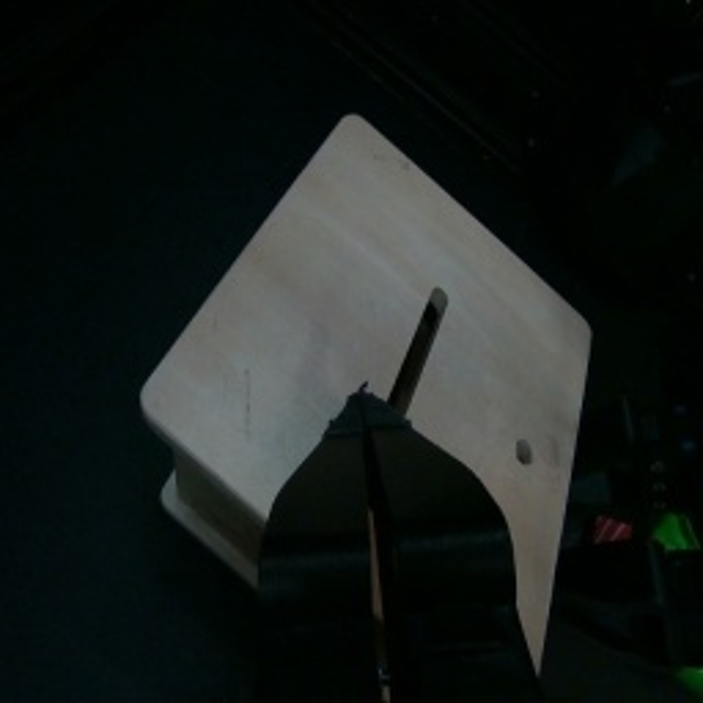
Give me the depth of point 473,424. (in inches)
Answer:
6.7
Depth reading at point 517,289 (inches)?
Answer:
8.0
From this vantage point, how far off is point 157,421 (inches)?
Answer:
5.2
